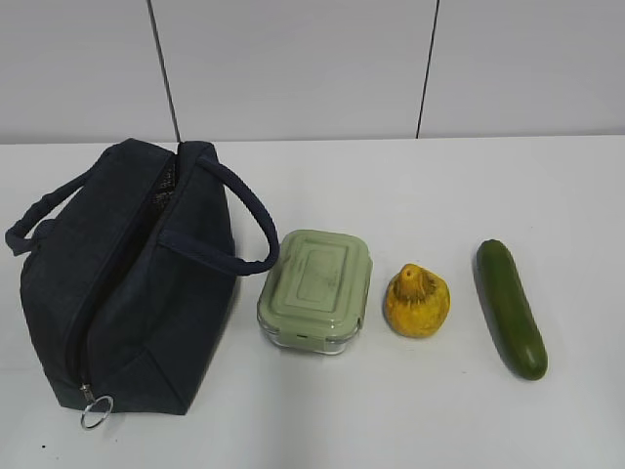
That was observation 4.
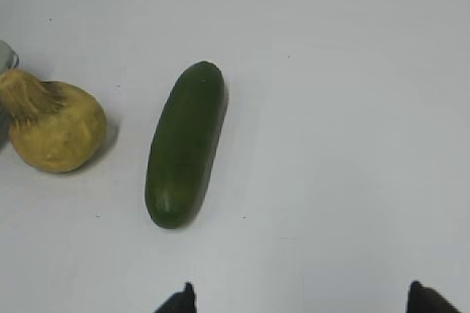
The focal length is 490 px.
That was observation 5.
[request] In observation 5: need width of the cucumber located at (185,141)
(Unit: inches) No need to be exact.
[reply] 2
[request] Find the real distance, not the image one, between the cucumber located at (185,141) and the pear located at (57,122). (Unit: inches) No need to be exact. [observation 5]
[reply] 4
